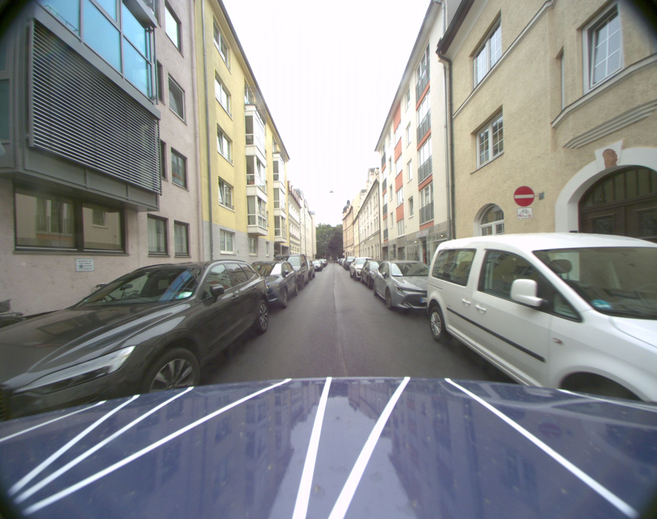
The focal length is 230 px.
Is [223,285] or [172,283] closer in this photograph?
[172,283]

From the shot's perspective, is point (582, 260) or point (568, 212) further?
point (568, 212)

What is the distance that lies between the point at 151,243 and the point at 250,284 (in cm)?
527

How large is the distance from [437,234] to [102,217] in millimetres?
13846

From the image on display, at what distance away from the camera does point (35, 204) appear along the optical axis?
190 inches

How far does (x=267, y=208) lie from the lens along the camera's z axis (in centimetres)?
2027

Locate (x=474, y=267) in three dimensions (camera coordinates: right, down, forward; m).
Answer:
(1.95, 0.07, 3.11)

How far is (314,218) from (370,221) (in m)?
30.6

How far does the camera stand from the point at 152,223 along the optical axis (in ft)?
24.7

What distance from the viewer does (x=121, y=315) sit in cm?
298

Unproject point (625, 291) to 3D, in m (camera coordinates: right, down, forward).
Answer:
(3.43, 0.34, 2.67)

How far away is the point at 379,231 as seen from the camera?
28.7 meters

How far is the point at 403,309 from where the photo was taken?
5.94 metres

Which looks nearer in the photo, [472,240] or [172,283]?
[172,283]

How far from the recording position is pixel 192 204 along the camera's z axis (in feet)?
31.3

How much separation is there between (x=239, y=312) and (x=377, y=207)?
93.9 ft

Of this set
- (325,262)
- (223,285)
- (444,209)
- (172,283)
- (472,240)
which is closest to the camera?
(172,283)

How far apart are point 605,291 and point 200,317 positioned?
4.97 meters

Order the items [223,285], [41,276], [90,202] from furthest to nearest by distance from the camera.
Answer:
1. [90,202]
2. [41,276]
3. [223,285]

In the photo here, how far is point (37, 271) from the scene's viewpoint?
4522 millimetres

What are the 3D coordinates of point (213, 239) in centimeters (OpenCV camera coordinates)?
(-558, -107, 1101)

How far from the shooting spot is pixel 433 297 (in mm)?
4192

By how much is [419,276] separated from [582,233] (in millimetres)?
4059
